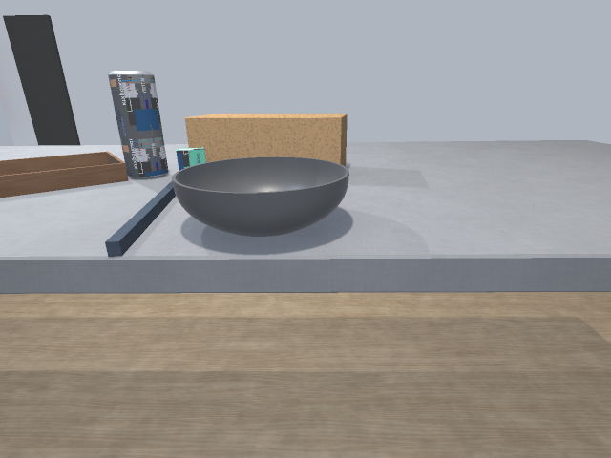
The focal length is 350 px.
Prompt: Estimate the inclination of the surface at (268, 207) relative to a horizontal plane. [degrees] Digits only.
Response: 81

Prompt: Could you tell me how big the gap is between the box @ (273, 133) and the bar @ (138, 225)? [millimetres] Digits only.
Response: 8

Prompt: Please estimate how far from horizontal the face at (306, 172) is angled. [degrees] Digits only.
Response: 76

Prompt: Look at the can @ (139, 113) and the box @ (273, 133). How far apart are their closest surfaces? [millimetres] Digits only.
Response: 31

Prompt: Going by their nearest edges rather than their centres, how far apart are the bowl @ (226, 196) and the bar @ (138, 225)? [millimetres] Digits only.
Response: 33

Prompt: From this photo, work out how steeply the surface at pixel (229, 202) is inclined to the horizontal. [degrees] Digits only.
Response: 85

